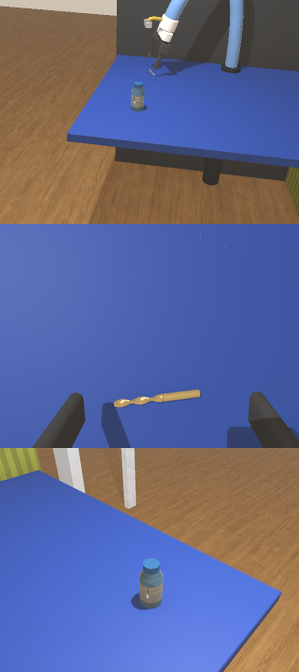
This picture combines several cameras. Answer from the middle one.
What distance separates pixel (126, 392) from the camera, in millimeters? 207 millimeters
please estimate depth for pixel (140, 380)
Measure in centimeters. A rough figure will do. 21 centimeters
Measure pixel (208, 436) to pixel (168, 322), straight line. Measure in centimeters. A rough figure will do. 9 centimeters
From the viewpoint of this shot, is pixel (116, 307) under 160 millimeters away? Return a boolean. false
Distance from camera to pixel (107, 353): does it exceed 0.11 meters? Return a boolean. true
